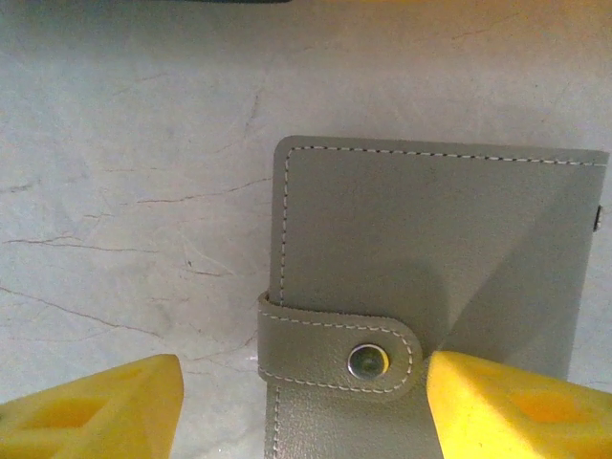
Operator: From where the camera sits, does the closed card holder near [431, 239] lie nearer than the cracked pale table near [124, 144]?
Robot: yes
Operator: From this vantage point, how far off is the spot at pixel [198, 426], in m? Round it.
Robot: It's about 0.12 metres away.
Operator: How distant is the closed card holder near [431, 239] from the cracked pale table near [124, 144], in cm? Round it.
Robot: My estimate is 9 centimetres.
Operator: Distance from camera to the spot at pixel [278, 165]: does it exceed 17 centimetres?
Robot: no
